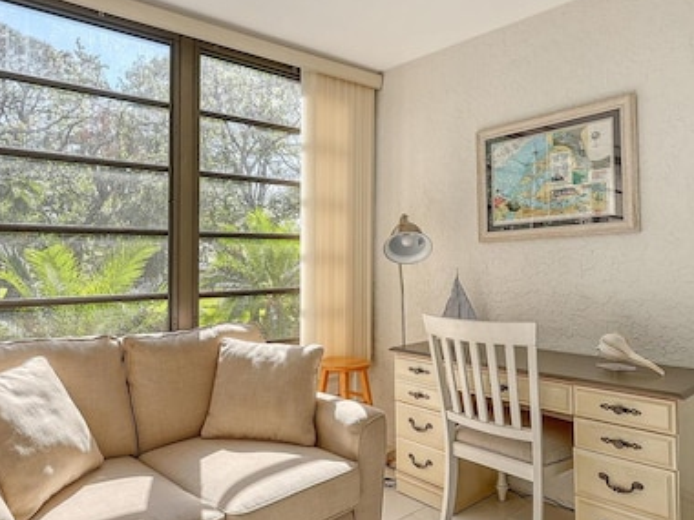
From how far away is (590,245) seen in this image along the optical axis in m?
2.77

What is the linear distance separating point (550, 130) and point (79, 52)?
237 centimetres

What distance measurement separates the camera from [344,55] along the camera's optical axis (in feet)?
10.9

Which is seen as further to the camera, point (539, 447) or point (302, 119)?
point (302, 119)

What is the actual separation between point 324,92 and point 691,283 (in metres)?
2.11

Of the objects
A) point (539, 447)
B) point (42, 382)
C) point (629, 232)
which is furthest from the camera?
point (629, 232)

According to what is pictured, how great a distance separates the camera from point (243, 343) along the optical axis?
238cm

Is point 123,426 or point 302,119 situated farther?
point 302,119

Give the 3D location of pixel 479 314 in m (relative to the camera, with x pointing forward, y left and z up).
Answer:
(3.15, -0.72, -0.31)

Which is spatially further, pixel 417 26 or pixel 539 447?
pixel 417 26

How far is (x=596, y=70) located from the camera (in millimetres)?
2745

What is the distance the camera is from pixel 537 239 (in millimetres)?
2938

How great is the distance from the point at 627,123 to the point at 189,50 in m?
2.16

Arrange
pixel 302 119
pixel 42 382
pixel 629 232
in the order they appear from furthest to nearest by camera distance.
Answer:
pixel 302 119, pixel 629 232, pixel 42 382

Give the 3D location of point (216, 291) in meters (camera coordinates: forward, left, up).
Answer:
(2.93, 0.76, -0.18)

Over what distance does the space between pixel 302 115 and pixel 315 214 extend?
2.02ft

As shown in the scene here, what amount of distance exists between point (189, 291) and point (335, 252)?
1.01 m

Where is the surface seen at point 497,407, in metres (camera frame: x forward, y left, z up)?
(2.26, -0.58, -0.60)

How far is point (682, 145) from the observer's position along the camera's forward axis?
8.28 feet

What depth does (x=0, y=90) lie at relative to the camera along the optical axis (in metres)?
2.11

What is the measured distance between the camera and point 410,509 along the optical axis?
8.81 feet

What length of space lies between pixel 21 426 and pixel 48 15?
1.89 meters

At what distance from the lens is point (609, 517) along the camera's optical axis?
85.9 inches
